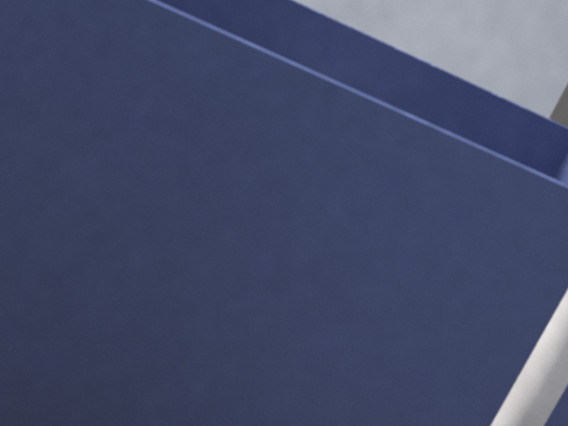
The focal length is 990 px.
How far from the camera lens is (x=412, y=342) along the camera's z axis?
468mm

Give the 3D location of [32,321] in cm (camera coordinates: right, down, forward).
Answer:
(-11.3, 4.9, 45.8)

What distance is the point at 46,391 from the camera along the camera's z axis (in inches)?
18.51

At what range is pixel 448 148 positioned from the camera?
1.432ft

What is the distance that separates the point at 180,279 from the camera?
0.454 metres

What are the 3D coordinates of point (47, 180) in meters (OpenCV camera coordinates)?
(-0.102, -0.014, 0.437)

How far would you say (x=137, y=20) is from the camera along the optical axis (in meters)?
0.415

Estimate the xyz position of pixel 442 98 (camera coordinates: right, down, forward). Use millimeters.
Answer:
(111, -80, 684)

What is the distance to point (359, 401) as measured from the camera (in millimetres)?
477

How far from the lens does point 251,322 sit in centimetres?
46.2

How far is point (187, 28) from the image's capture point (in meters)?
0.417

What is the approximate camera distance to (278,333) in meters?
0.464

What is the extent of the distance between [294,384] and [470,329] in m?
0.088
